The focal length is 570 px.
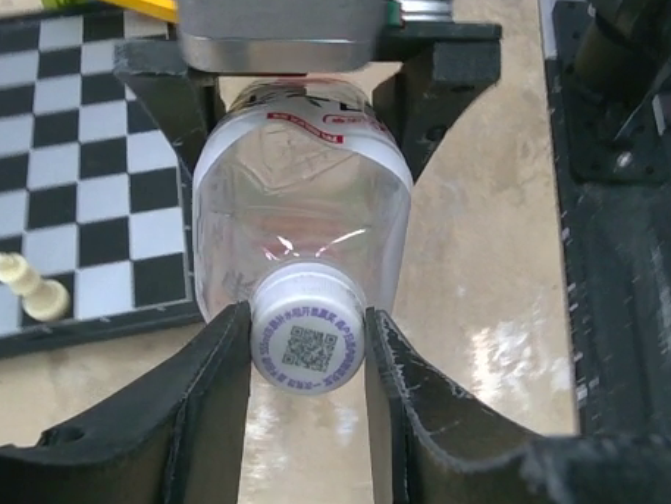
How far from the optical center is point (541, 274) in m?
0.397

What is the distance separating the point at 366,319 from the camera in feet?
0.455

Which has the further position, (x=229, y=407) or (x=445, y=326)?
(x=445, y=326)

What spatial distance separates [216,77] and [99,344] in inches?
9.85

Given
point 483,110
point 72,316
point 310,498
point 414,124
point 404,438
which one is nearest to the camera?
point 404,438

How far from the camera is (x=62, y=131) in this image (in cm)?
42.7

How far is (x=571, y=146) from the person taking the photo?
17.12 inches

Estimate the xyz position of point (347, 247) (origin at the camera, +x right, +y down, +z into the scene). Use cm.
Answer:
(0.4, -0.1, 17.4)

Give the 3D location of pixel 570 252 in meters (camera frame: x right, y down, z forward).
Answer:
(0.165, 0.000, 0.401)

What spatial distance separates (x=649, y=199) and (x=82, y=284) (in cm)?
40.2

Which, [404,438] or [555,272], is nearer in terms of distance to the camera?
[404,438]

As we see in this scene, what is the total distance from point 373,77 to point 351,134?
1.054ft

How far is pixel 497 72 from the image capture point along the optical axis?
16.9cm

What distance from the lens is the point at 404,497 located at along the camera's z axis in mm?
79

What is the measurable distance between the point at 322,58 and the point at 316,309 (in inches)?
2.28

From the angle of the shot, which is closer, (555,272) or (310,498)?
(310,498)

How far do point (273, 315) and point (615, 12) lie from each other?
0.349 meters

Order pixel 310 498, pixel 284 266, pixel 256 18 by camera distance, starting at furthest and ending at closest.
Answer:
pixel 310 498 → pixel 284 266 → pixel 256 18

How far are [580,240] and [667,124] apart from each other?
0.136m

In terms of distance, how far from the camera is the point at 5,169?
0.411 meters

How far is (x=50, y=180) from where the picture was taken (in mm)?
407

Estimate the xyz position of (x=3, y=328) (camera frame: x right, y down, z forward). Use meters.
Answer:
(-0.206, 0.047, 0.356)

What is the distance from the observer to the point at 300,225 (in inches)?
6.81
